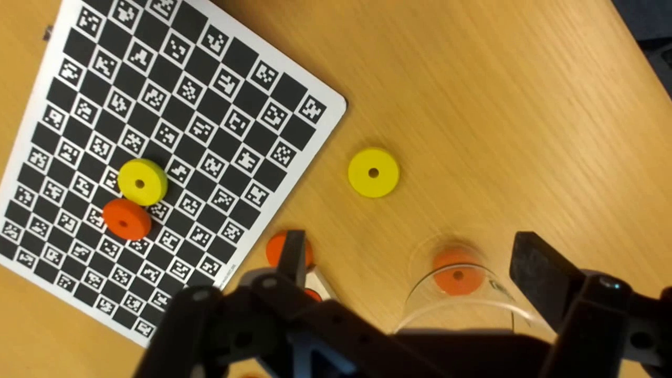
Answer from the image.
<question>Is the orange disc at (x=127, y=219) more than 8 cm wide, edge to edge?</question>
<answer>nope</answer>
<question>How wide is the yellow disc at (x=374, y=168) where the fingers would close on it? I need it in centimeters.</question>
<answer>3.6 cm</answer>
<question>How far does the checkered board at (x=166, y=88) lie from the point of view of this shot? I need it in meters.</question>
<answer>0.276 m</answer>
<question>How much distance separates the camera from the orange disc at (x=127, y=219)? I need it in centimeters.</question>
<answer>29.8 cm</answer>
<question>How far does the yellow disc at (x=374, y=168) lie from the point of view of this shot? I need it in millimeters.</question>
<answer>278 mm</answer>
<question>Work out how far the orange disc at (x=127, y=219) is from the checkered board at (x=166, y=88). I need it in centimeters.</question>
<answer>10.6 cm</answer>
